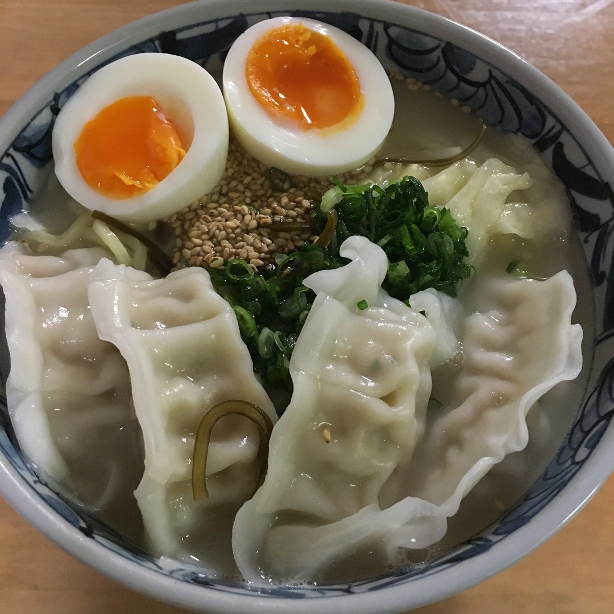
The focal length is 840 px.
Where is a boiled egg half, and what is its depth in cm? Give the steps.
Location: (142, 137)
Endpoints: (60, 182), (221, 93)
Span in pixels = √((221 - 60)² + (182 - 93)²) = 184 px
Actual span ≈ 4.9 cm
Depth = focal length × actual span / span in pixels = 840 × 4.9 / 184 = 22.4 cm
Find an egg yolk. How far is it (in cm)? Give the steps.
Location: (303, 78)
Endpoints: (253, 46), (359, 112)
Span in pixels = √((359 - 253)² + (112 - 46)²) = 125 px
Actual span ≈ 3.5 cm
Depth = focal length × actual span / span in pixels = 840 × 3.5 / 125 = 23.5 cm
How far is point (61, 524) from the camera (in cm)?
17.7
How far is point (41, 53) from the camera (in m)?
0.27
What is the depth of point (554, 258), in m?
0.23
